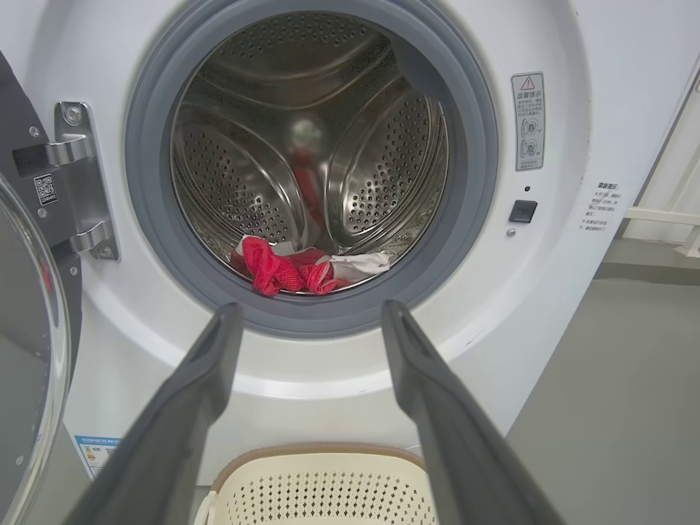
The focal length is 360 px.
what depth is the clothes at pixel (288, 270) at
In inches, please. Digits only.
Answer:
17.6
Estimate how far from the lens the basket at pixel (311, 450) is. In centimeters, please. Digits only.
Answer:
46.1
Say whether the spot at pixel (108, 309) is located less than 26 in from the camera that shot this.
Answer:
Yes
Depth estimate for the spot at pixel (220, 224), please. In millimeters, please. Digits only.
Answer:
713
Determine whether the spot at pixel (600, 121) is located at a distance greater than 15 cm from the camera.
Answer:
Yes
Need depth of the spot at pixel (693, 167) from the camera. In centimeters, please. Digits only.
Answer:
135.2
